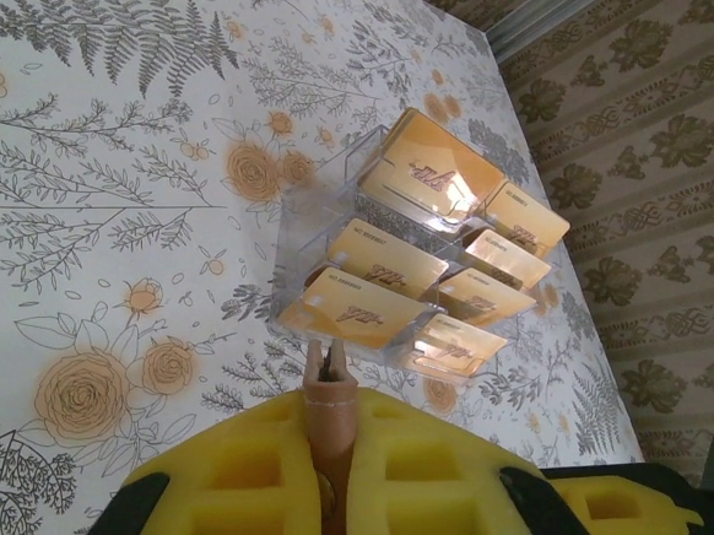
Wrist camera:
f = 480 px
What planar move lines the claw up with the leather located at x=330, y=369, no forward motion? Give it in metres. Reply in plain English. 0.001 m left and 0.015 m up in the gripper's own frame.
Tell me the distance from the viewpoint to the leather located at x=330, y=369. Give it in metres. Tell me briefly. Looks like 0.084 m.
